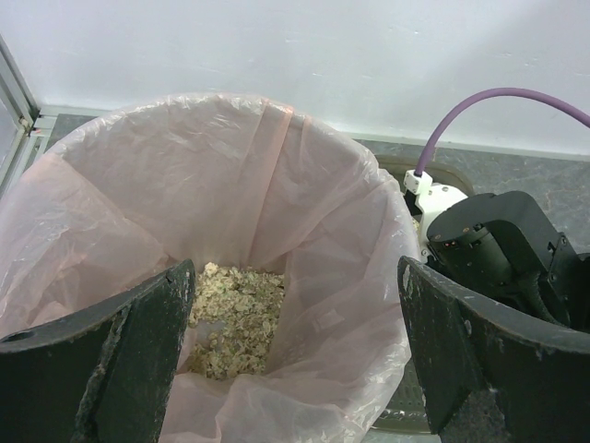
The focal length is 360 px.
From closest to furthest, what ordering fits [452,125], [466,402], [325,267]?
[466,402]
[325,267]
[452,125]

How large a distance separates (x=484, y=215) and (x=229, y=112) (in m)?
0.20

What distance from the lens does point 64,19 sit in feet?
1.62

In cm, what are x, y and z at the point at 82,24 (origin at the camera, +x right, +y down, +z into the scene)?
(-30.6, -27.7, 50.2)

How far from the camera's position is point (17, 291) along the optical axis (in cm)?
16.7

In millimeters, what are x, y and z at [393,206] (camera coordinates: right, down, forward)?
(64, -11, 250)

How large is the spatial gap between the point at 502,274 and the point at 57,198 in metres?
0.28

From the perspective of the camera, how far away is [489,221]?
0.753 feet

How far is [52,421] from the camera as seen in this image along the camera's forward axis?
0.07 m

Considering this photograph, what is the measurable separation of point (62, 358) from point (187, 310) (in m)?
0.07

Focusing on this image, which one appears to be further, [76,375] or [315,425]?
[315,425]

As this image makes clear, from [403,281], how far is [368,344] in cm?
8.7

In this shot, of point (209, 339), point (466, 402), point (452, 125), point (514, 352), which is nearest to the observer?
point (514, 352)

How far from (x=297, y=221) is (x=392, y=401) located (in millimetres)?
210

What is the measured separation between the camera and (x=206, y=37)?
534 millimetres

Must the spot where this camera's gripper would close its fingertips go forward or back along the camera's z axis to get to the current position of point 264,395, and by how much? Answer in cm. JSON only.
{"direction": "forward", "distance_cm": 3.3}

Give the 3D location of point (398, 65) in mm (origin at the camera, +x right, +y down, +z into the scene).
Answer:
(164, -263, 601)

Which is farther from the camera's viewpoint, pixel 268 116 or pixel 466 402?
pixel 268 116

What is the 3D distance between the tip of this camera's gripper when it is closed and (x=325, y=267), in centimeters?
17.2

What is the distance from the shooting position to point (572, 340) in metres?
0.07

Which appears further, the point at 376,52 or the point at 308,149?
the point at 376,52

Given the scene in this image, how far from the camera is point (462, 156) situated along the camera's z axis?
0.72 m

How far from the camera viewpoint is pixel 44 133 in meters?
0.56

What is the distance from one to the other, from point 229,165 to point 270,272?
179 mm

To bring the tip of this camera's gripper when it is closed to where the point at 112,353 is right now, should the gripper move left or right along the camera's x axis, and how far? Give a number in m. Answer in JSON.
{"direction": "left", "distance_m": 0.043}

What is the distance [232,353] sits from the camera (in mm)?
421

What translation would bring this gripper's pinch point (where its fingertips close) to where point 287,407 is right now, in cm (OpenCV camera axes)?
(-0.4, 7.0, 2.5)
